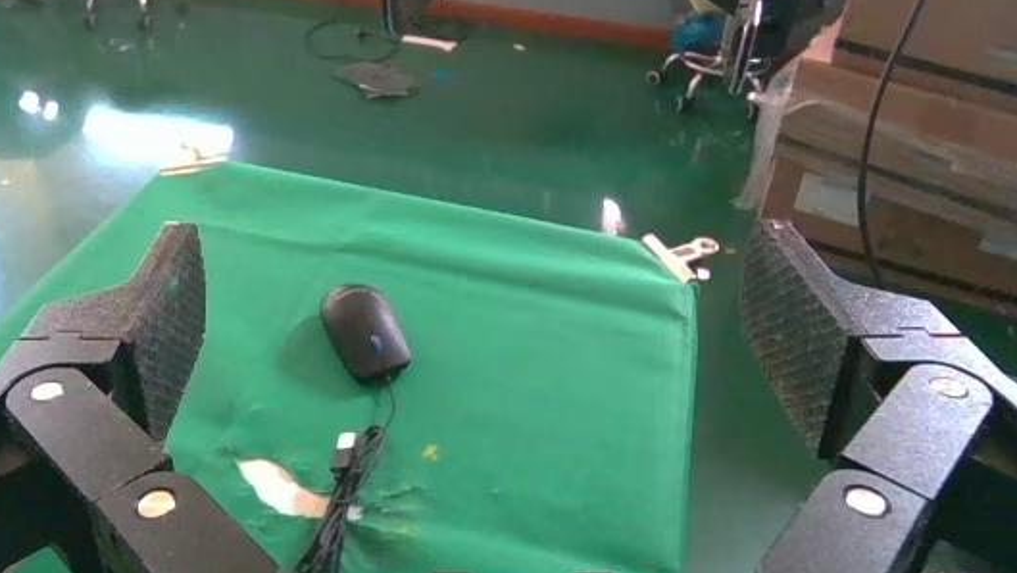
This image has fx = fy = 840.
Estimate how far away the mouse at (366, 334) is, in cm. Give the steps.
Physical span ≈ 9.4 cm
Edges: (343, 285), (388, 381)
Apparent span = √((388 − 343)² + (381 − 285)²) = 106 px
Distance = focal length × physical span / apparent span = 840 × 9.4 / 106 = 74.5 cm
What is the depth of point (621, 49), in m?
3.293
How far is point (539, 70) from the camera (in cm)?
309.7
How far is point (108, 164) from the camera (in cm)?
243.6
